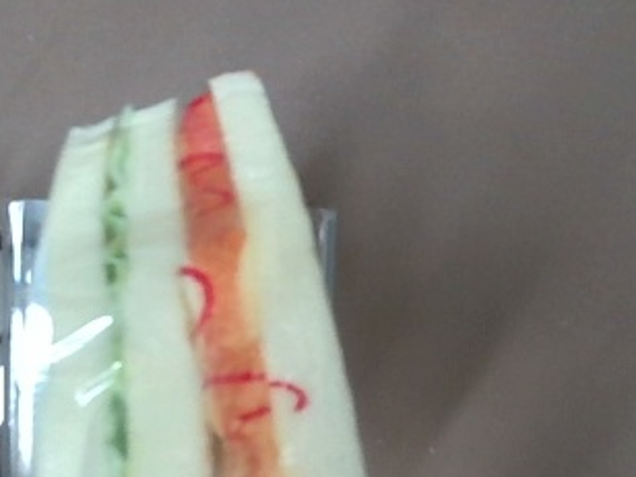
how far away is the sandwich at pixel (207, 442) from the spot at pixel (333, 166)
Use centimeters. 22.9
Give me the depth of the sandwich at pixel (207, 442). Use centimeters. 11.8
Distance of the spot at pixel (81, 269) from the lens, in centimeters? 13.3
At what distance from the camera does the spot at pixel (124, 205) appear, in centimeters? 14.2
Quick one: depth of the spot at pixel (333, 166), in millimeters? 337
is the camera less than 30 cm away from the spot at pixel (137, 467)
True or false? True
